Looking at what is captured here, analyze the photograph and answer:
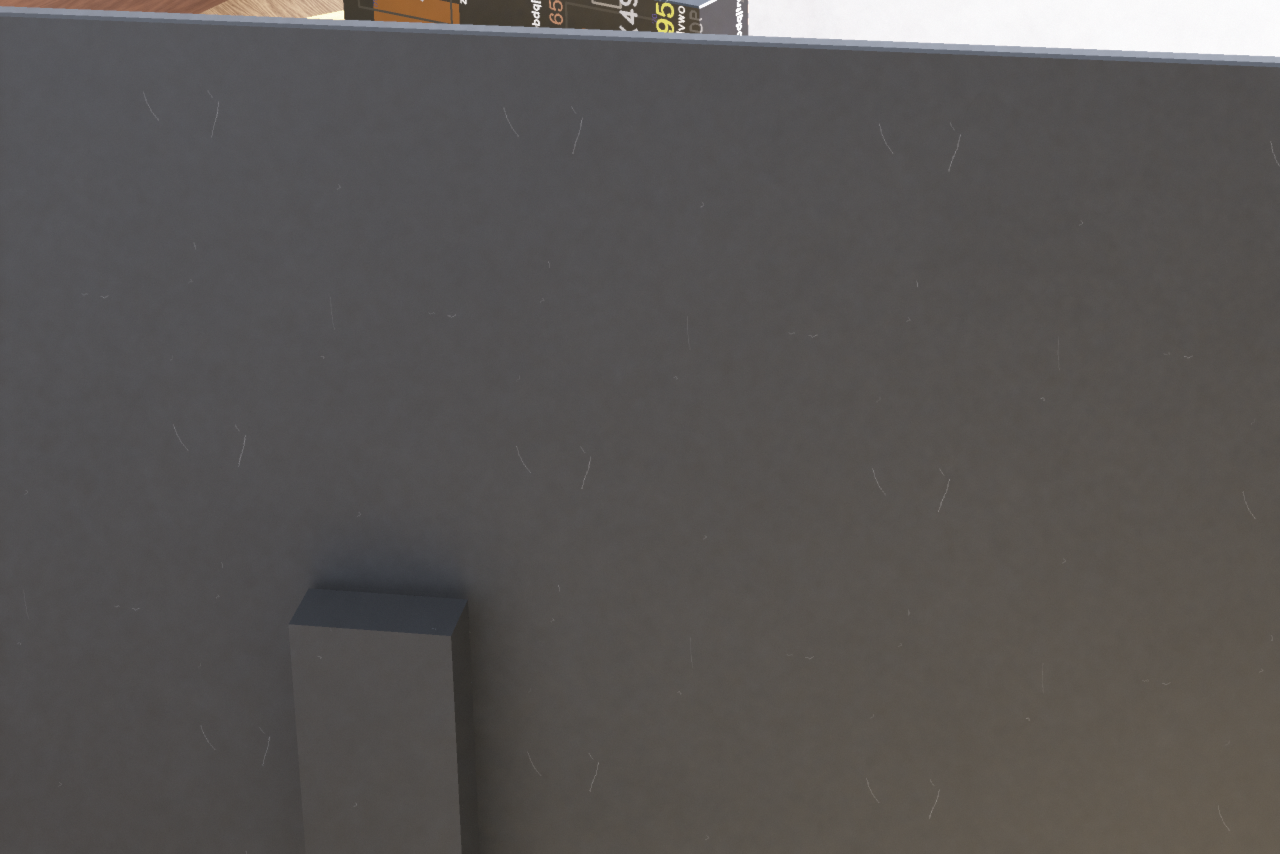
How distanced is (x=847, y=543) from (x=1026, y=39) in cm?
413.1

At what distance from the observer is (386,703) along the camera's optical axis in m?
1.003

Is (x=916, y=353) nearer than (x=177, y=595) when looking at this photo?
Yes

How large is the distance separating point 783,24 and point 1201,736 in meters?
4.313

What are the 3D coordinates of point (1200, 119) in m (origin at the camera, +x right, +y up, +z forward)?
(0.166, 0.091, 0.896)

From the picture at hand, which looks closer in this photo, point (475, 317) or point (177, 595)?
point (475, 317)

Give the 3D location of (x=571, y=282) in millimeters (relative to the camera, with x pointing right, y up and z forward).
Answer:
(-22, 46, 954)

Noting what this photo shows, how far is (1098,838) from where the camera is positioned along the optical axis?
1.009m

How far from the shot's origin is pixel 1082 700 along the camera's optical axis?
987 millimetres

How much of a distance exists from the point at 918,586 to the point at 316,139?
0.241 metres

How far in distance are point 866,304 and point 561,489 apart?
0.400ft

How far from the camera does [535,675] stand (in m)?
1.019

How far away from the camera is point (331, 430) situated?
0.992 meters

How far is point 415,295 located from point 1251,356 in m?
0.263

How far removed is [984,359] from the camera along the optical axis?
941 millimetres

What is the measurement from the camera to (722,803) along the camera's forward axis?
1028mm

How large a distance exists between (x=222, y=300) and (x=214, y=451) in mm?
55

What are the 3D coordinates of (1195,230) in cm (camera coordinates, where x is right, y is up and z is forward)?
(16.8, 5.9, 91.1)

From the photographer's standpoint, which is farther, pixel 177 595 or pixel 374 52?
pixel 177 595

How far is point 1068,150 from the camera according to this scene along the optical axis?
2.977 feet

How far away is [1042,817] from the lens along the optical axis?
3.310ft
